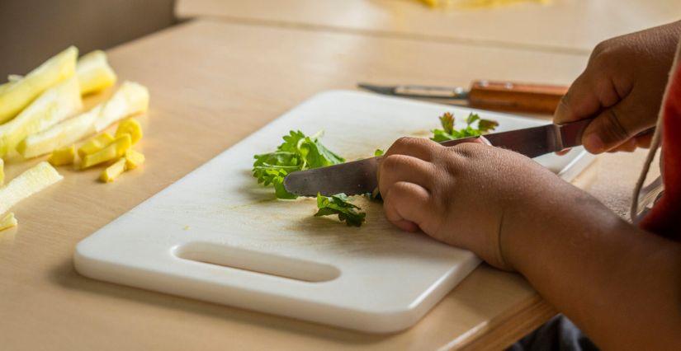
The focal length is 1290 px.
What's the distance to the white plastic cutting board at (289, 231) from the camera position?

26 in

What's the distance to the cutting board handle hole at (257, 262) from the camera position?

25 in

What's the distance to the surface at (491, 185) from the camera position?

25 in

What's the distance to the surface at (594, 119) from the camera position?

29 in

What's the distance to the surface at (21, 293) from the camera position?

24 in

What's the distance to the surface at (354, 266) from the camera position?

24 in

